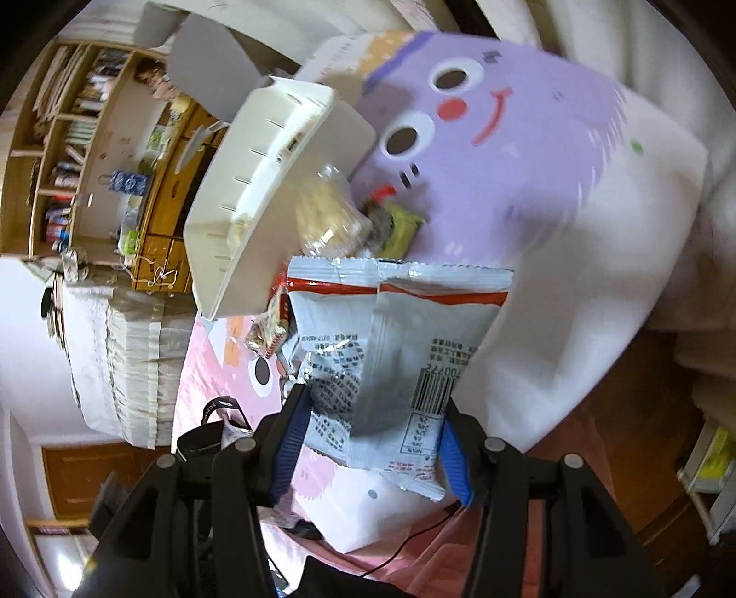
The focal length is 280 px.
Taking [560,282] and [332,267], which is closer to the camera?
[332,267]

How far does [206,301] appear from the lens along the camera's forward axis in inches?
13.57

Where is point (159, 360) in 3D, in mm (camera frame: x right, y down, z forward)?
(-1276, 267, 1358)

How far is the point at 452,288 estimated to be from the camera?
95mm

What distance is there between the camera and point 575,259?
16.7 centimetres

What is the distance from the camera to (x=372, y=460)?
109 mm

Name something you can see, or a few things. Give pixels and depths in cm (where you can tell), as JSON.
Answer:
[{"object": "white bin", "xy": [276, 184], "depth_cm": 22.5}, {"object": "bookshelf", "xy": [78, 138]}, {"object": "white snack packet", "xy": [396, 341], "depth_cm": 9.8}]

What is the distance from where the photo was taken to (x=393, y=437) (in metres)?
0.103

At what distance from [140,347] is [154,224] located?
72.2cm

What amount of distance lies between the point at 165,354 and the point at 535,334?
180.4 centimetres

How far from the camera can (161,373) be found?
1.408 metres

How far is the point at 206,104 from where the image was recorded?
67.6cm

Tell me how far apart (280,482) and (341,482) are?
10.79 inches

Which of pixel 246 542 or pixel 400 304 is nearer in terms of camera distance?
pixel 246 542

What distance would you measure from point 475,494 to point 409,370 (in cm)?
4.9

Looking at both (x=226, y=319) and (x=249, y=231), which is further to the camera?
(x=226, y=319)

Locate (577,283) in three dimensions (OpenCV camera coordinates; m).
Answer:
(0.153, -0.025, 0.167)

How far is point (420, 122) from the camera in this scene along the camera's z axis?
0.792 ft
